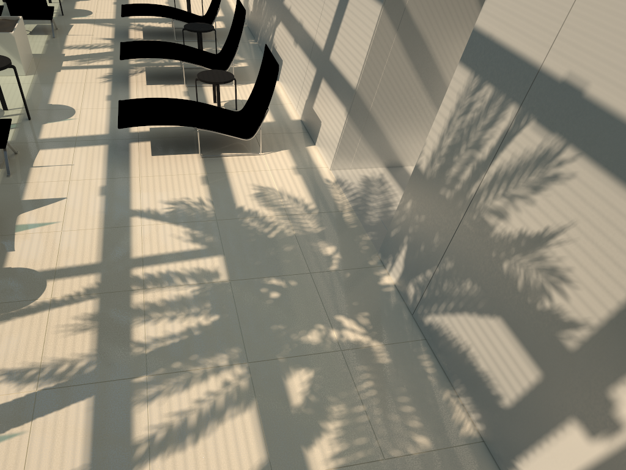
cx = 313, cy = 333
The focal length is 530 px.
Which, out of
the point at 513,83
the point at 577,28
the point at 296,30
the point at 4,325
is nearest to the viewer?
the point at 577,28

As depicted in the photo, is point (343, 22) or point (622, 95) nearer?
point (622, 95)

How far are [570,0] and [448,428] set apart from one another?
3027 mm

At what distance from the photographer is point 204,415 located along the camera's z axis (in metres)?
4.06

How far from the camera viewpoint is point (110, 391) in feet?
13.6

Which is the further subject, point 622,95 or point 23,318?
point 23,318

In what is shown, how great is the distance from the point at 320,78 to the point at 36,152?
3983 mm

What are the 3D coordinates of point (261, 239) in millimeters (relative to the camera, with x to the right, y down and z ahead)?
(-566, -1036, 5835)

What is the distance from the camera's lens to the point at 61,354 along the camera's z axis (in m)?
4.41

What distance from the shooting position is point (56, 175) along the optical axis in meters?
6.55

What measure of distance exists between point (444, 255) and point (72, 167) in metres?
4.87

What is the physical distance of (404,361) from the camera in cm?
462

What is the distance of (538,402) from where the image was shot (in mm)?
3559

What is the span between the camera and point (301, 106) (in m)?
8.33

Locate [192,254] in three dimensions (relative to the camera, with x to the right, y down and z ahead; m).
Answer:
(-1.26, -0.83, 5.55)

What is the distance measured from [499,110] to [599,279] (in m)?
1.65

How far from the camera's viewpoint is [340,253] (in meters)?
5.74

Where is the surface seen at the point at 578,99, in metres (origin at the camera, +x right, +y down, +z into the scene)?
(1.67, -1.48, 3.36)

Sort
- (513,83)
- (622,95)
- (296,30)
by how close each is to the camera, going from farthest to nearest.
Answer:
(296,30)
(513,83)
(622,95)

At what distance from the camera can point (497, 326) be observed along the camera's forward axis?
3.96 metres

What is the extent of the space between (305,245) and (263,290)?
0.92 metres

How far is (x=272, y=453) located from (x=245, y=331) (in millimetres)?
1311
